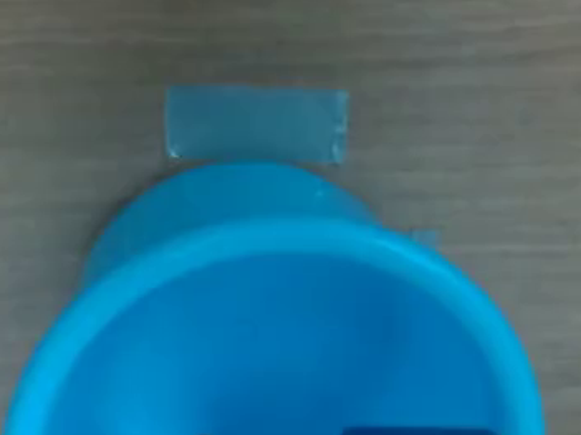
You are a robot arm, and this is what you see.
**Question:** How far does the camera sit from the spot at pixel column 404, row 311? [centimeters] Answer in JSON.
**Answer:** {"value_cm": 24.6}

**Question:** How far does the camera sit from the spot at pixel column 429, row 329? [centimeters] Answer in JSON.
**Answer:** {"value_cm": 23.3}

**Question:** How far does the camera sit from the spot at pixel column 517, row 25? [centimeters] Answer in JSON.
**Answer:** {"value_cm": 24.4}

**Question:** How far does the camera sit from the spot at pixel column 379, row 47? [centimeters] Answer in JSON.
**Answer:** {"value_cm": 24.1}

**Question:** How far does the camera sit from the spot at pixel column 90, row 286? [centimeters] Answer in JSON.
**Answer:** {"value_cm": 17.1}

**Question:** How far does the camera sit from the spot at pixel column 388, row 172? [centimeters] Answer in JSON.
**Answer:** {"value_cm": 25.1}

